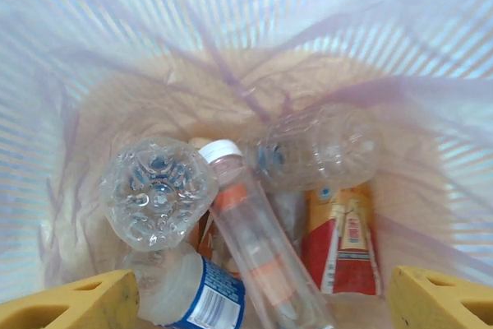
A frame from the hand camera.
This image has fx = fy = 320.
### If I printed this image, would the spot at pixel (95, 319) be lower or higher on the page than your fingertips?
lower

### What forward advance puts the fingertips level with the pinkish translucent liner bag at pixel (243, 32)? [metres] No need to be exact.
0.13 m

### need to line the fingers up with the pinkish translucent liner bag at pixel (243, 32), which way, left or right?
left

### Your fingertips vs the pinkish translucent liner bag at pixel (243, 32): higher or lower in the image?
lower

